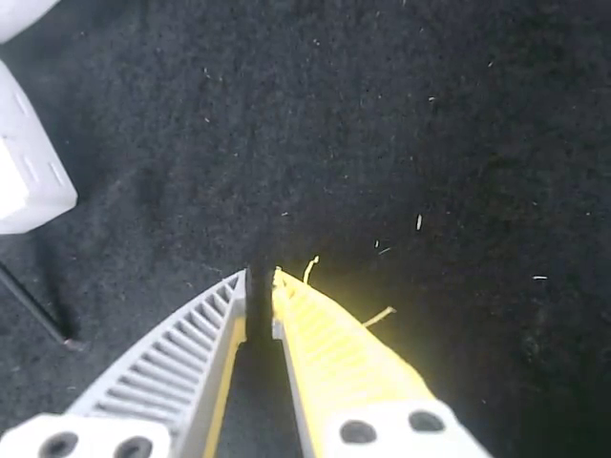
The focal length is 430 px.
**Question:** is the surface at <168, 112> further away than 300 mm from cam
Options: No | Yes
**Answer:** No

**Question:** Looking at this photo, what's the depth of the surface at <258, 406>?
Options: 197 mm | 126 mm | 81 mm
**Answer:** 126 mm

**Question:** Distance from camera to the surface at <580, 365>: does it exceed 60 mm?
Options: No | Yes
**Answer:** Yes

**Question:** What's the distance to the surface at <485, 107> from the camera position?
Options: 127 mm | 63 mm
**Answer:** 127 mm

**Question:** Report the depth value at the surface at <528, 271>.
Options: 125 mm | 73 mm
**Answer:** 125 mm

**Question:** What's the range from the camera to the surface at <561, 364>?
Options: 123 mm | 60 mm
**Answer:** 123 mm

